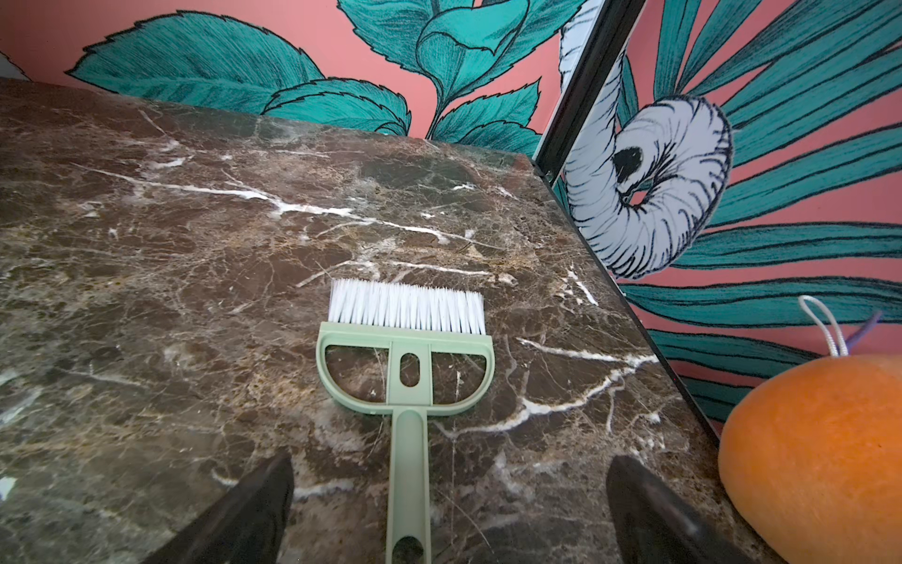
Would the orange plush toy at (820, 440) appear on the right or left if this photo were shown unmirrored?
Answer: right
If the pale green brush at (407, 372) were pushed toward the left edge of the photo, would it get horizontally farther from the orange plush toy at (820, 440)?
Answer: yes
